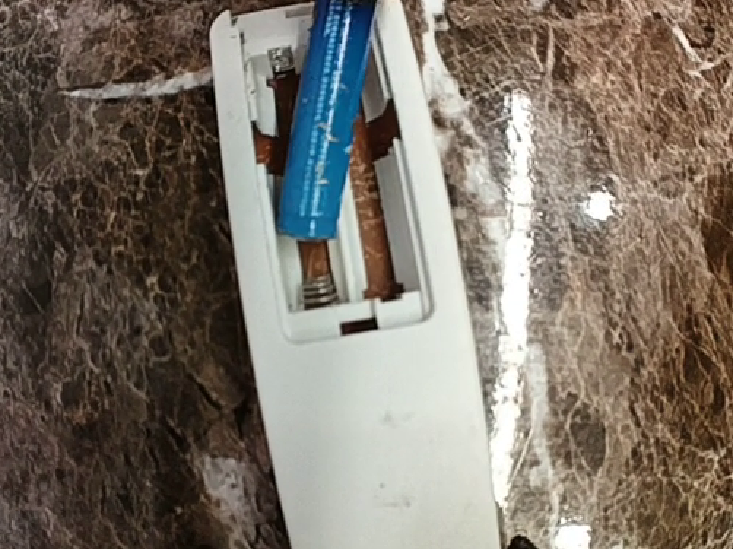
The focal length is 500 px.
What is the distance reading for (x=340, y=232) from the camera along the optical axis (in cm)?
8.2

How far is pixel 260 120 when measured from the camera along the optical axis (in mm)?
81

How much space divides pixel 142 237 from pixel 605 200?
0.100 metres

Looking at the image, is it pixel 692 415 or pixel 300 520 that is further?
pixel 692 415

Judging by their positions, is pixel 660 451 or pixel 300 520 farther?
pixel 660 451

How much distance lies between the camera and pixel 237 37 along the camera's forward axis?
0.264 feet

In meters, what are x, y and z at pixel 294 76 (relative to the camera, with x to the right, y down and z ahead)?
(-0.013, -0.035, 0.083)

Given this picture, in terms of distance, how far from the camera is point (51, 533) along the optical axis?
0.293ft

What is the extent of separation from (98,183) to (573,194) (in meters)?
0.103

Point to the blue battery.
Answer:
(326, 111)

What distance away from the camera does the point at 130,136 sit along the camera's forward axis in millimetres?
98

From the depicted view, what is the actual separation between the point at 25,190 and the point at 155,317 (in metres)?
0.046

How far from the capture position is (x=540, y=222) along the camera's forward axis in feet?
0.331

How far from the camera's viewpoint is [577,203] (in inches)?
4.00

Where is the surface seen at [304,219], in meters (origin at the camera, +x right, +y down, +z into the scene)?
(-0.010, -0.009, 0.077)

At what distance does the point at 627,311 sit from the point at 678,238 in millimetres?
23

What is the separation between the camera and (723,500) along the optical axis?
0.098m
